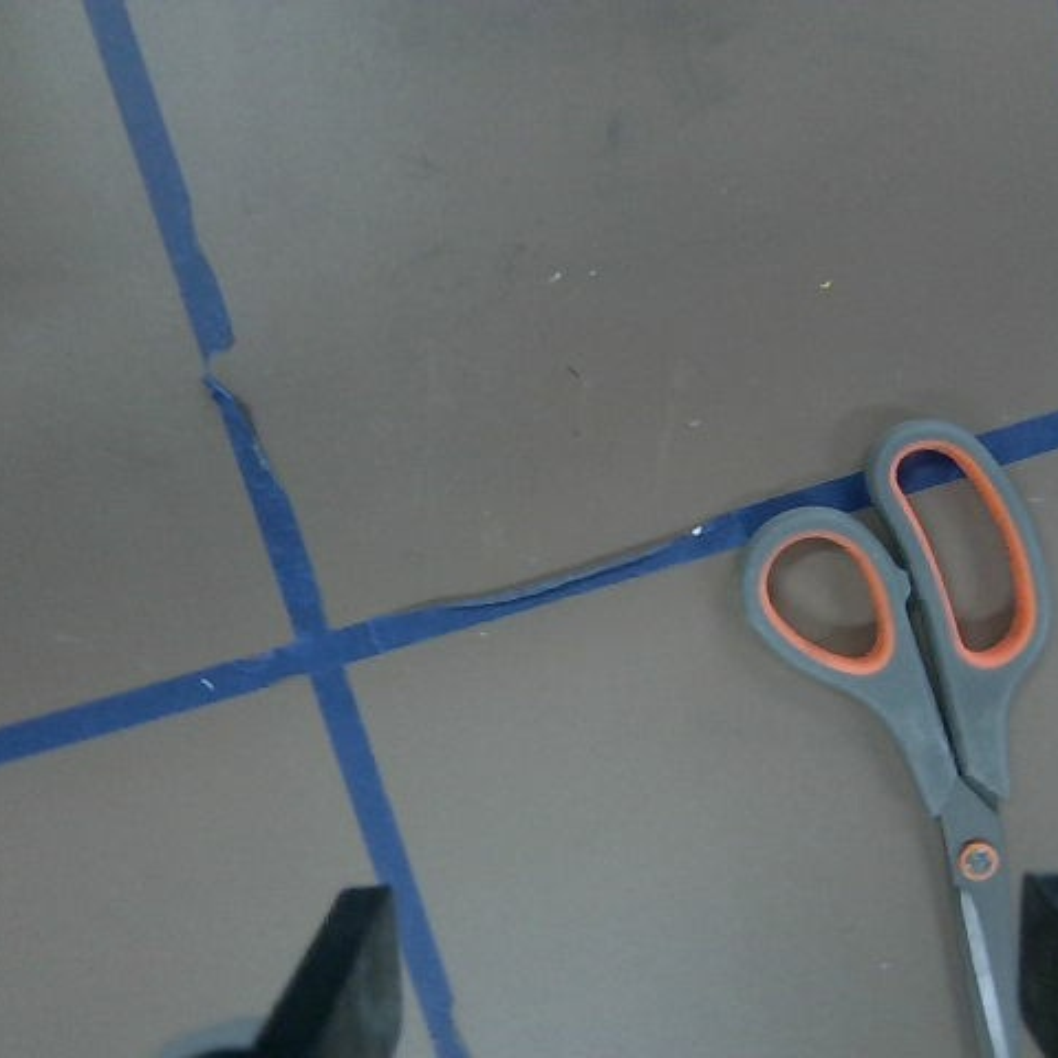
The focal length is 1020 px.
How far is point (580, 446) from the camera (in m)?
0.271
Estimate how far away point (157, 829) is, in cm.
28.1
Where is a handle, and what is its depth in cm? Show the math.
Position in the image: (981, 682)
Edge pixels: (922, 620), (1047, 579)
Size in pixels = √((1047 − 922)² + (620 − 579)²) = 132 px
Physical size ≈ 3.5 cm
Distance from the camera = focal length × physical size / size in pixels = 1020 × 3.5 / 132 = 27.0 cm
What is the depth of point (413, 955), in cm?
28.7
